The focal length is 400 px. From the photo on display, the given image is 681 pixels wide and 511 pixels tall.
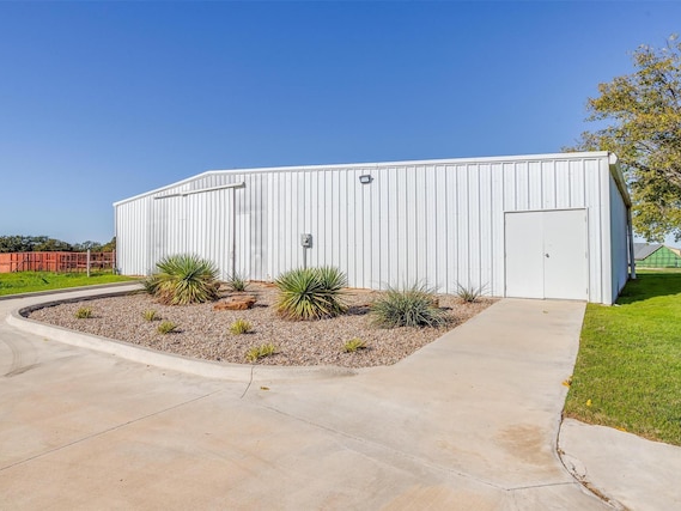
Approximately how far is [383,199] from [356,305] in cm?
420

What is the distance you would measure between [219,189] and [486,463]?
14.8 m

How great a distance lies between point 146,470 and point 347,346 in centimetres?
307

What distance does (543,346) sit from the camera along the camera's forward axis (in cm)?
557

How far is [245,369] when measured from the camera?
4.44 metres

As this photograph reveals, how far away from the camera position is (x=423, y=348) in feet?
18.0

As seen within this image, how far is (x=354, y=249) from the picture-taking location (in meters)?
12.5

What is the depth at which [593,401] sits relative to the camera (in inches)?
139

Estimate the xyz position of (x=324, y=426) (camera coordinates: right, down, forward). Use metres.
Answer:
(-0.13, 1.37, 3.17)

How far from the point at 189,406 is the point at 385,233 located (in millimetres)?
9070

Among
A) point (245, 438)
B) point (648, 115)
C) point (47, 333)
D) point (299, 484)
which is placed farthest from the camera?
point (648, 115)

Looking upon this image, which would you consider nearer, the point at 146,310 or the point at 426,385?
the point at 426,385

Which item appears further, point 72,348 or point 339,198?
point 339,198

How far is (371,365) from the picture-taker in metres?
4.82

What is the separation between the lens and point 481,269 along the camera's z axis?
35.3 feet

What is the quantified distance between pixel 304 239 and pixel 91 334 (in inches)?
293

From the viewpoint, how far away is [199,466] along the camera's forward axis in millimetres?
2592

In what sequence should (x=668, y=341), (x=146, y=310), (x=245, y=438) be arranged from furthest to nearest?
(x=146, y=310), (x=668, y=341), (x=245, y=438)

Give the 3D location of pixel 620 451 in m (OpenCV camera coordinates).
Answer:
(1.89, 1.33, 2.70)

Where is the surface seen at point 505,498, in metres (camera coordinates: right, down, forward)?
(0.92, 1.36, 2.22)

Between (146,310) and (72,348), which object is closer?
(72,348)

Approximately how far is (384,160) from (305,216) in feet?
10.6

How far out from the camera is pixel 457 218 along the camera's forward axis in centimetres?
1102
